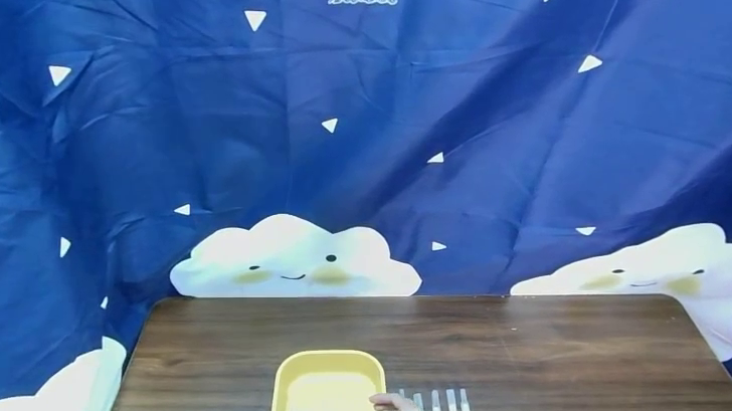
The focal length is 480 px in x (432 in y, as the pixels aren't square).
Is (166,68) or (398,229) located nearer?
(166,68)

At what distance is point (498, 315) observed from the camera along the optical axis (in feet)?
2.945

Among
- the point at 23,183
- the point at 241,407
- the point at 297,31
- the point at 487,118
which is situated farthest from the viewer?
the point at 241,407

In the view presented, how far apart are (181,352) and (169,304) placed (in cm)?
14.2

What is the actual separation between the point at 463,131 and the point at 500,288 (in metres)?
0.380

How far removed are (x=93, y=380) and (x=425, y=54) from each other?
0.657 metres

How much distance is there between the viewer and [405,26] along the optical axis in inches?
22.37

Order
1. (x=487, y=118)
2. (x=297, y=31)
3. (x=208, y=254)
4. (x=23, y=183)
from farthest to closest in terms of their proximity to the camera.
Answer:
(x=208, y=254) > (x=487, y=118) > (x=297, y=31) > (x=23, y=183)

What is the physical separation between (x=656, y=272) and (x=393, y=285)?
46.5 cm

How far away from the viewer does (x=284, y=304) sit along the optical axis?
96.1cm

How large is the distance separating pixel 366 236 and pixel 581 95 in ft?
1.278

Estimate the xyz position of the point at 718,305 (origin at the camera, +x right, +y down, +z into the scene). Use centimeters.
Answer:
(62.4, 19.9, 85.5)

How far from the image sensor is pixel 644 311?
2.968 ft

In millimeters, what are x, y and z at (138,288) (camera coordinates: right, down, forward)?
(-405, 164, 830)

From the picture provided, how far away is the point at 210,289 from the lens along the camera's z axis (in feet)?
3.003

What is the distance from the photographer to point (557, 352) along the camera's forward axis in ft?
2.680

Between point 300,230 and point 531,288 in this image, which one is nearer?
point 300,230

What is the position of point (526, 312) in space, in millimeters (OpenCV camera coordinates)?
(304, 227, 904)

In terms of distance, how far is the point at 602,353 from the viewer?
2.693 feet

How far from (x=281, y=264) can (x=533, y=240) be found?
0.433 metres

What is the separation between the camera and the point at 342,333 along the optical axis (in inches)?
34.42

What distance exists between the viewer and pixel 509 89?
63.1cm

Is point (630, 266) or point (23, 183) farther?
point (630, 266)
